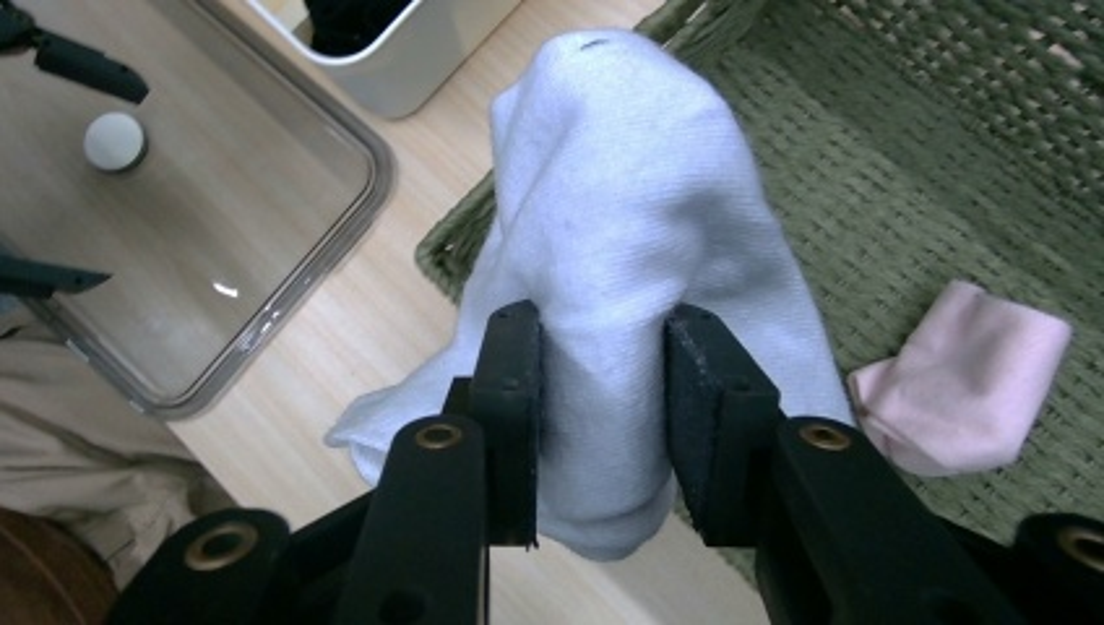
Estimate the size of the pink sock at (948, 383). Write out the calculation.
Physical span ≈ 9.0 cm
Endpoints: (912, 472), (986, 294)
Span in the image = √((986 − 912)² + (472 − 294)²) = 193 px
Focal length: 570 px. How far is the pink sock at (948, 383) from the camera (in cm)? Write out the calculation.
Distance = focal length × physical span / span in the image = 570 × 9.0 / 193 = 26.6 cm
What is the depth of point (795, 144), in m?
0.312
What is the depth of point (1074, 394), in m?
0.290
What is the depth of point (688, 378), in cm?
8.4
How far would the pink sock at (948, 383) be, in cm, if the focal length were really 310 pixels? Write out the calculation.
Distance = focal length × physical span / span in the image = 310 × 9.0 / 193 = 14.5 cm
